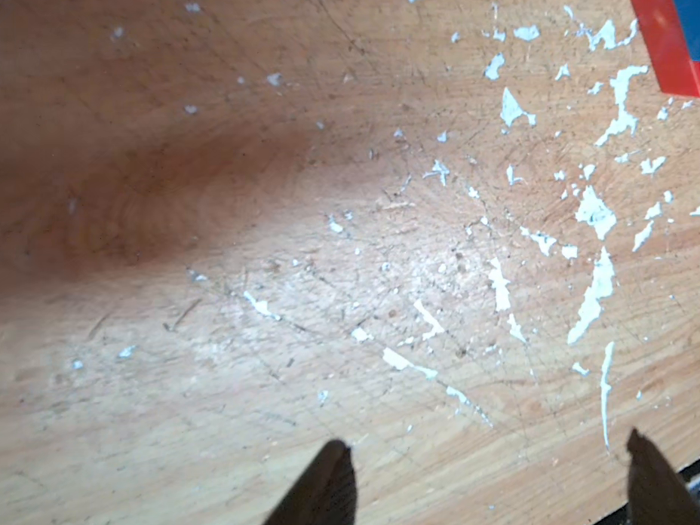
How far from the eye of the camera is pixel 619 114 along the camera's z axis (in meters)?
0.17

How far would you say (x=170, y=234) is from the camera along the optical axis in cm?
14.2

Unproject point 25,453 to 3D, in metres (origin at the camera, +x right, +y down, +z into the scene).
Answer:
(-0.072, 0.040, 0.151)

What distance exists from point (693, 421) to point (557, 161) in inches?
6.81

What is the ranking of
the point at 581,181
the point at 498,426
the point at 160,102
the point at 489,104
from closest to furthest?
the point at 160,102, the point at 489,104, the point at 581,181, the point at 498,426

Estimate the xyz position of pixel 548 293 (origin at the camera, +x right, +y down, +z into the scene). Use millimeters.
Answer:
(76, 11, 186)

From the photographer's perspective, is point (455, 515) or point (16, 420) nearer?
point (16, 420)

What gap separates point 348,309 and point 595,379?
120 mm

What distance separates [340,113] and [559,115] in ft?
0.26

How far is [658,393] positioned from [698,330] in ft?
0.12

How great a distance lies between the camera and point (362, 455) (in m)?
0.18

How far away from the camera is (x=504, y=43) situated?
148 mm

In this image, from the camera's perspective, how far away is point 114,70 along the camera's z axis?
0.13 meters

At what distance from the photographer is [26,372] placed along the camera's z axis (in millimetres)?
144

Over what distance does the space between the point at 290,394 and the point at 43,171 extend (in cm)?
8.3

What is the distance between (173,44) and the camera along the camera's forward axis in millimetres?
127

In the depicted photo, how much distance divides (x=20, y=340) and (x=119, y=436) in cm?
3.3

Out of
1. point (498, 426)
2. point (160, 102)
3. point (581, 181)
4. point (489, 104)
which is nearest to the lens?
point (160, 102)

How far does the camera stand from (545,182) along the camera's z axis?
0.17 metres

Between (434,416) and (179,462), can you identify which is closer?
(179,462)

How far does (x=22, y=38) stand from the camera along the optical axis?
120 mm

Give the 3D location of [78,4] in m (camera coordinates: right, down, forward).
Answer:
(-0.056, -0.053, 0.120)
